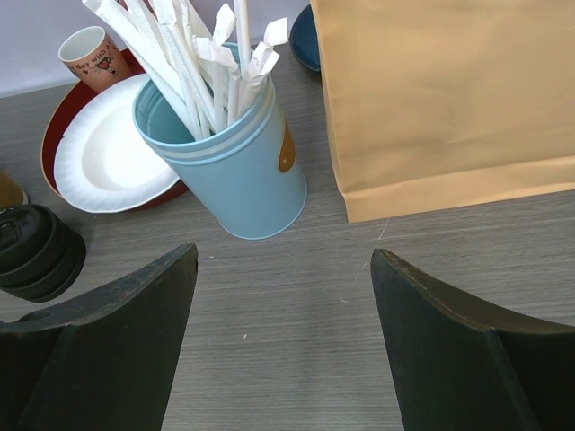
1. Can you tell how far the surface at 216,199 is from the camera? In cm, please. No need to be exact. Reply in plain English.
Looks like 30 centimeters.
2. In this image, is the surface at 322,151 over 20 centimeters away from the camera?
Yes.
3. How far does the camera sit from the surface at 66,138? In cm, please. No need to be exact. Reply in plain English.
It's roughly 44 centimeters from the lens.
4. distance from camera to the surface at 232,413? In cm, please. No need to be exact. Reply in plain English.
It's roughly 29 centimeters from the lens.
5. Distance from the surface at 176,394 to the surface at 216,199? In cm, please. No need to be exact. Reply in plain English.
Approximately 18 centimeters.
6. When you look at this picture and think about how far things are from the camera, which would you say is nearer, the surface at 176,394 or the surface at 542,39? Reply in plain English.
Pretty sure it's the surface at 542,39.
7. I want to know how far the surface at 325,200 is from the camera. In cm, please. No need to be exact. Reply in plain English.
The surface at 325,200 sits about 37 centimeters away.
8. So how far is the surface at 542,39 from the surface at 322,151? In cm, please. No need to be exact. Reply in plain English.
About 24 centimeters apart.
